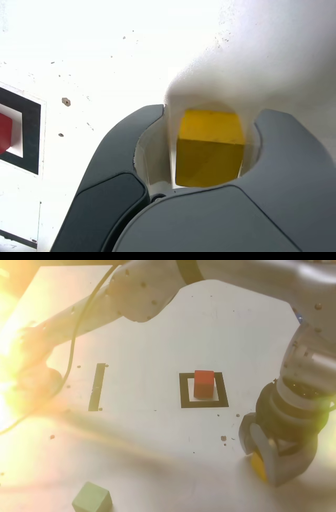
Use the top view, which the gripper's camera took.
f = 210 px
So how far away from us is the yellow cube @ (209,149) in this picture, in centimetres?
11.1 centimetres
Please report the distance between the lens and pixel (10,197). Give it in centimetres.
26.5 centimetres
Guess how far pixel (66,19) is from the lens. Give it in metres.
0.137 metres
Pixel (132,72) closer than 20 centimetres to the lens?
yes
